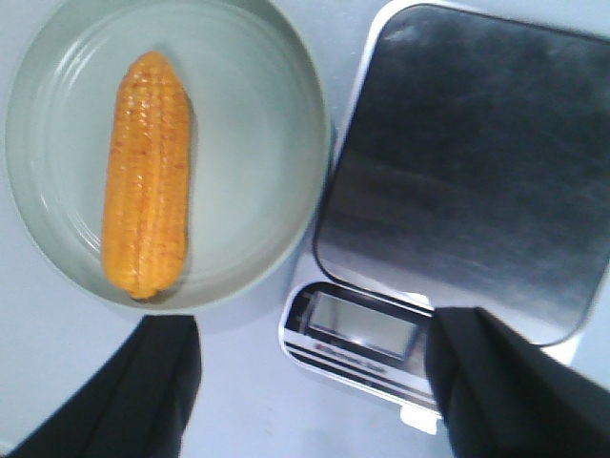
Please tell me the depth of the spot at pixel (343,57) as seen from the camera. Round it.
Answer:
about 27 centimeters
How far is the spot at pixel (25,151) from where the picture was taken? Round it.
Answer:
about 29 centimeters
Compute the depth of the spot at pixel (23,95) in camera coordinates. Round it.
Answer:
about 28 centimeters
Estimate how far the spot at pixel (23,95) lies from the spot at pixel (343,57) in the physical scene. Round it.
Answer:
about 19 centimeters
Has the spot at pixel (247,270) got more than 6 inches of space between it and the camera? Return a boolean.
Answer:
true
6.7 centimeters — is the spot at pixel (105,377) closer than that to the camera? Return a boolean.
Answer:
false
